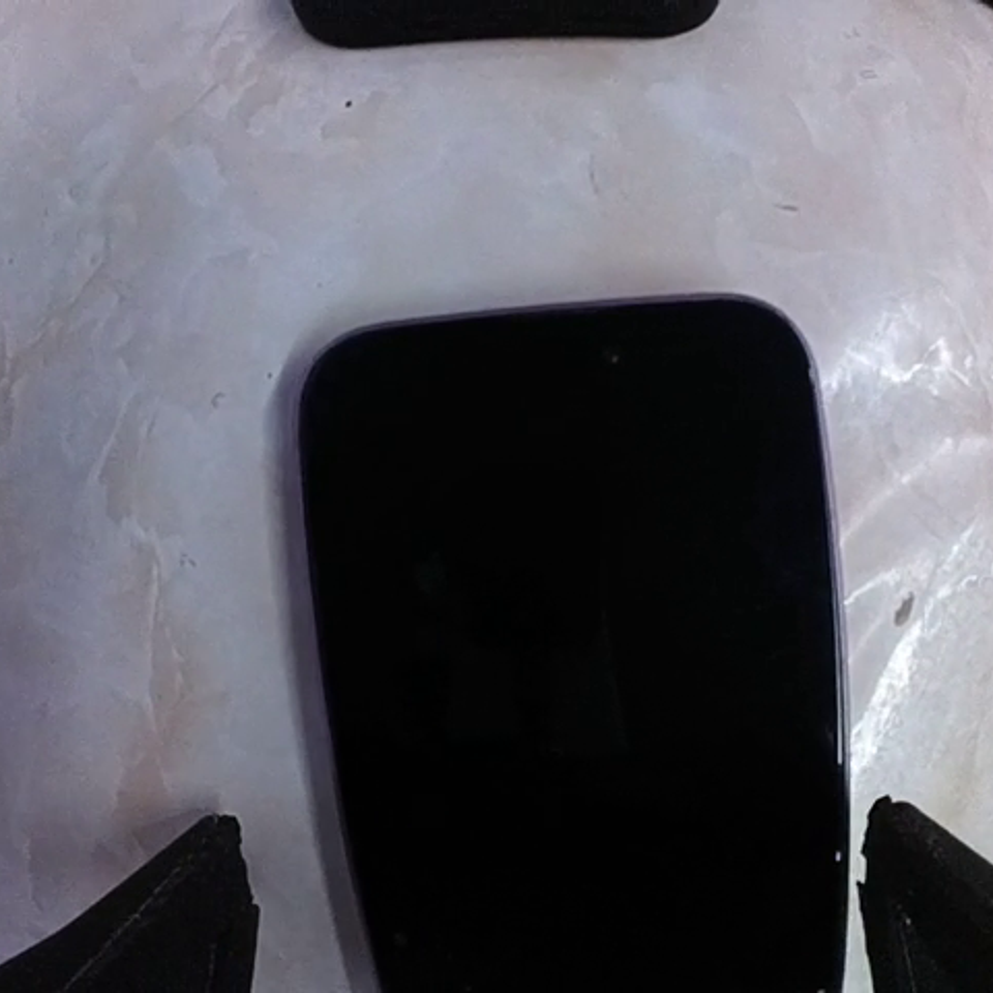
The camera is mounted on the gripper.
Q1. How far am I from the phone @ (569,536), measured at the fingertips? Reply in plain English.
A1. Approximately 2 in.

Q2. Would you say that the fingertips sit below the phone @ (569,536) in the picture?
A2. Yes.

